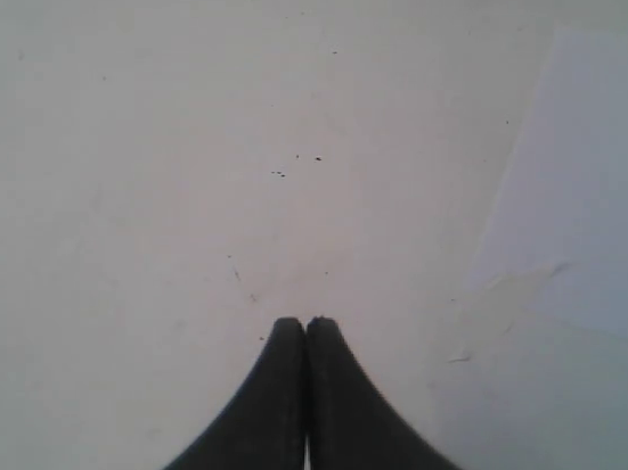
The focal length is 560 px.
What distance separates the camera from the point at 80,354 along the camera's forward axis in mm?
259

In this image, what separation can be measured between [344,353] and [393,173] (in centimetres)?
21.6

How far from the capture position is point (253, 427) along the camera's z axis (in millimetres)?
77

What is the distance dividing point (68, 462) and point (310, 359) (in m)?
0.179

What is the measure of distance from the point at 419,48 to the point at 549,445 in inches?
10.02

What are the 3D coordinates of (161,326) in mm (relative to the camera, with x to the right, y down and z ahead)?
(-71, 42, 262)

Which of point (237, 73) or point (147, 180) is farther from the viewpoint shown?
point (237, 73)

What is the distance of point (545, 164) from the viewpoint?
296 millimetres

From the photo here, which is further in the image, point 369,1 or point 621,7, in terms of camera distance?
point 369,1

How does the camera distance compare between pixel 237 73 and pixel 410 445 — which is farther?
pixel 237 73

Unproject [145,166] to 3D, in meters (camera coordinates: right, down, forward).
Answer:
(-0.101, -0.041, 0.333)

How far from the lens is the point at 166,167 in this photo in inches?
12.99

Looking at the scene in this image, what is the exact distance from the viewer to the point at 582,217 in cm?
27.2

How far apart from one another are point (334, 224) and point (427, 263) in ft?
0.168

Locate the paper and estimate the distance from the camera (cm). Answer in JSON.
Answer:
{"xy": [590, 213], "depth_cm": 27.3}

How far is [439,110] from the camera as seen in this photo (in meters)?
0.330

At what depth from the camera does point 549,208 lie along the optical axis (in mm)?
278

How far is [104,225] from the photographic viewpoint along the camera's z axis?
307 millimetres
